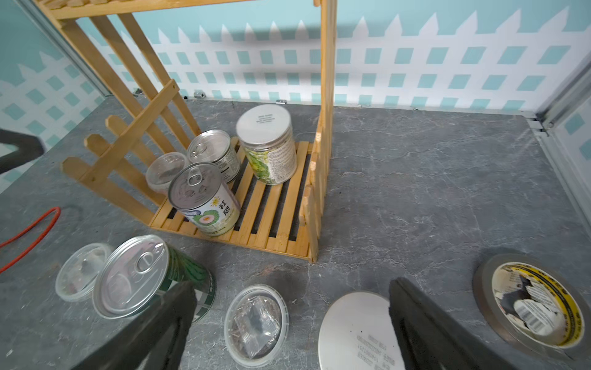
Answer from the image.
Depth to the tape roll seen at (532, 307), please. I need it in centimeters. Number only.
23.8
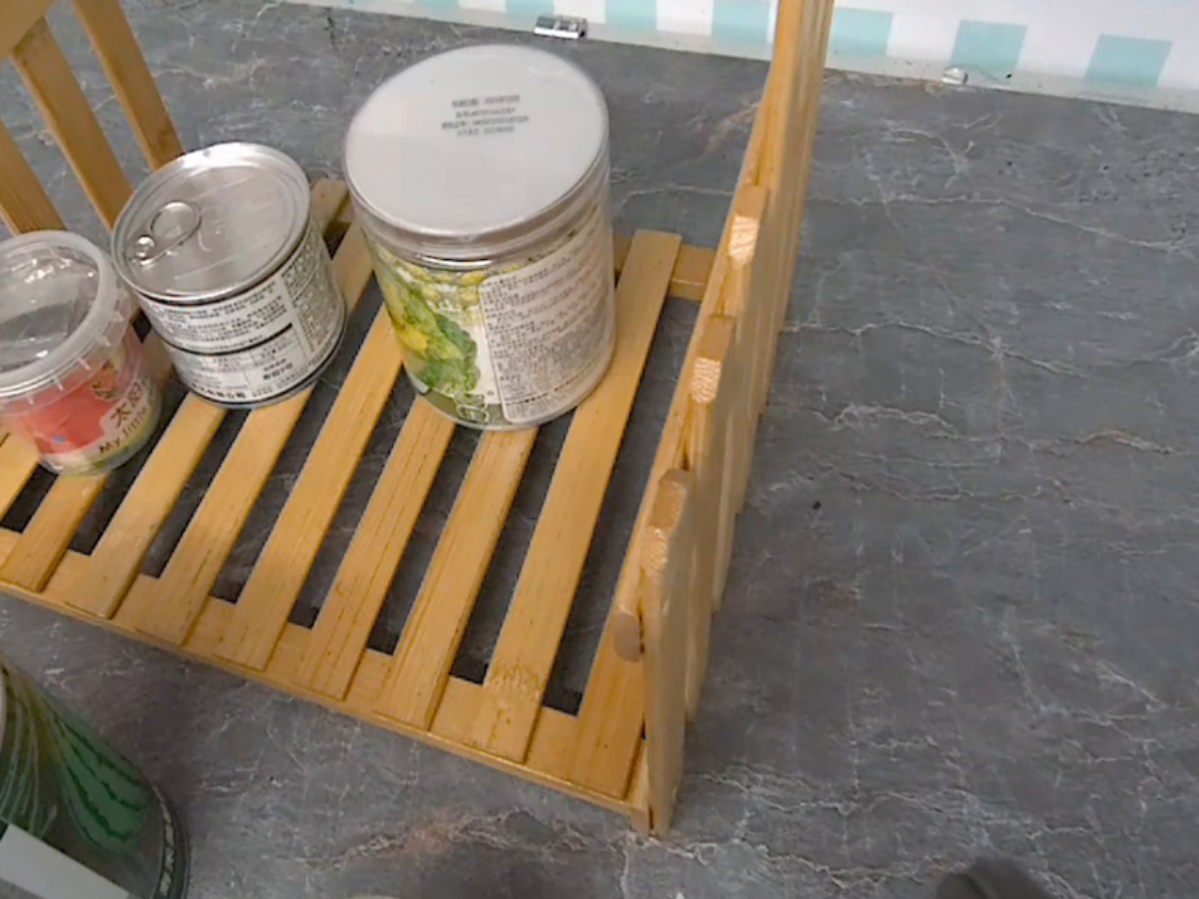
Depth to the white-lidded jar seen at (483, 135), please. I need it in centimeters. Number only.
32.3
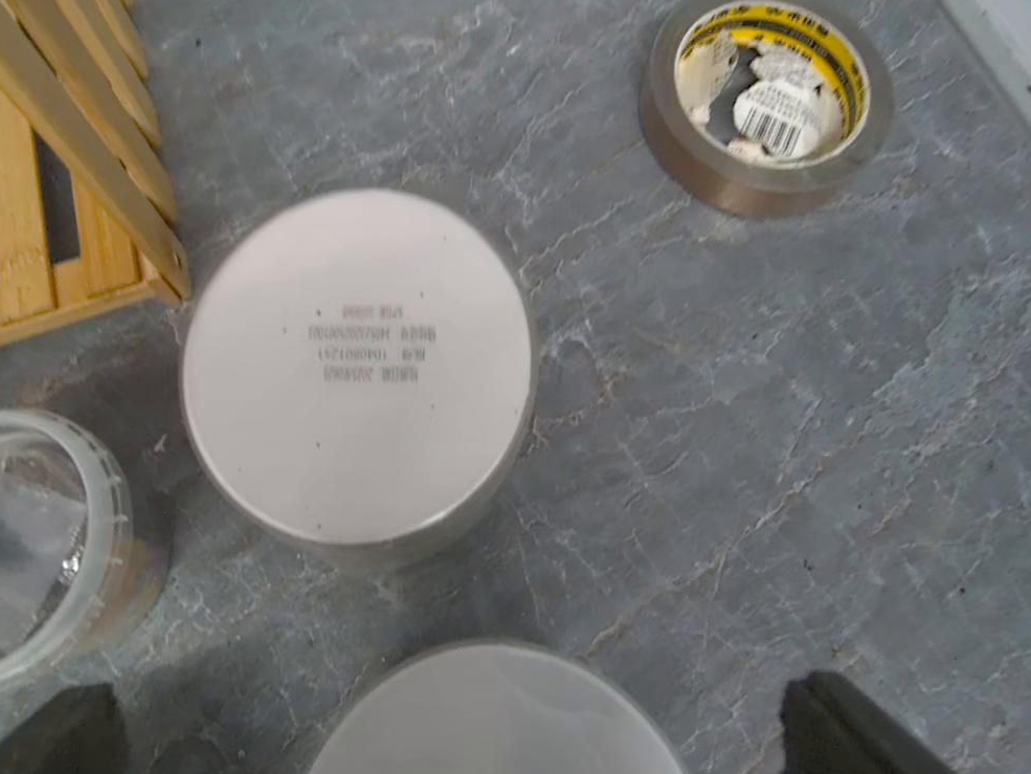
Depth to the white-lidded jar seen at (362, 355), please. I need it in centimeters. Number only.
16.9
